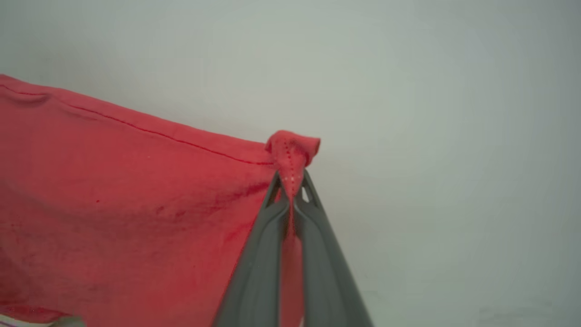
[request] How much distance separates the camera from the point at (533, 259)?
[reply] Approx. 25.8 cm.
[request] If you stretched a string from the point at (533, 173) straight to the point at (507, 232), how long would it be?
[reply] Approx. 7.6 cm.
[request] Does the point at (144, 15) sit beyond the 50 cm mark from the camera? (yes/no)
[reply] No.
